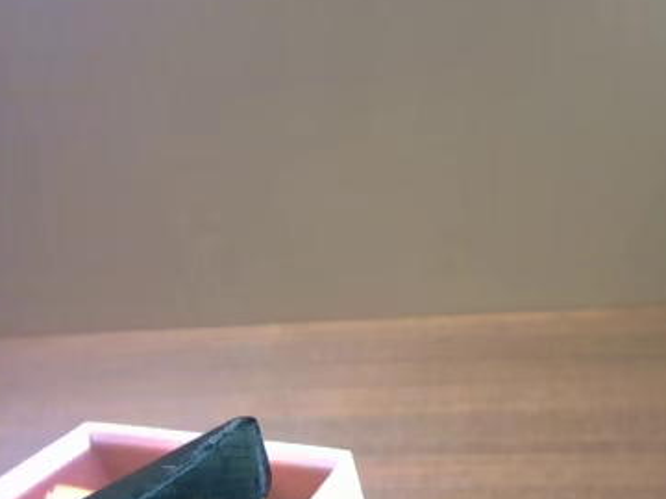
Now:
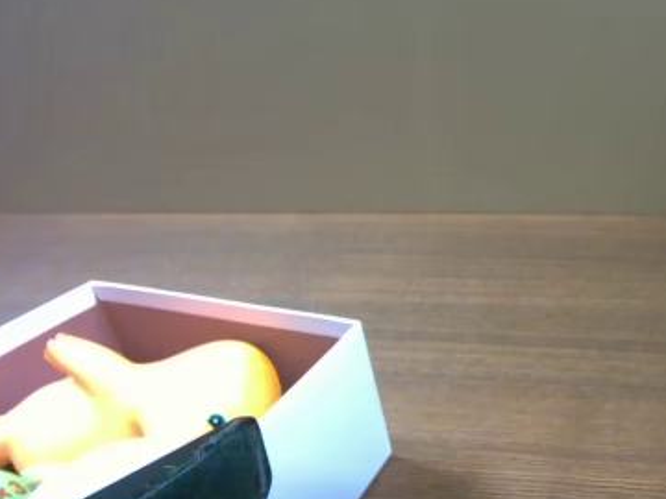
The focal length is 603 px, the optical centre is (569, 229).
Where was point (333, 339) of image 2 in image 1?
[326, 470]
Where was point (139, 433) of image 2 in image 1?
out of view
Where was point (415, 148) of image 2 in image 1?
[398, 256]
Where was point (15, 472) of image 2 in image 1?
out of view
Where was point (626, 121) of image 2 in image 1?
[597, 220]
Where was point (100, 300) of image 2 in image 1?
[95, 443]
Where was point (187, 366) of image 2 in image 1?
out of view
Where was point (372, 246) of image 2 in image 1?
[359, 356]
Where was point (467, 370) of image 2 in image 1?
[455, 483]
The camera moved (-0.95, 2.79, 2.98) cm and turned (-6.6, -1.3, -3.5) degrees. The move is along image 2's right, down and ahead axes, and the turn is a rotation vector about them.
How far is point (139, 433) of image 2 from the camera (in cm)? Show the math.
In image 1: out of view, so can't triangulate
Depth by eye ~ 28.6 cm
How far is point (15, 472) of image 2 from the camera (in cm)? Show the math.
In image 1: out of view, so can't triangulate
Depth by eye ~ 28.8 cm
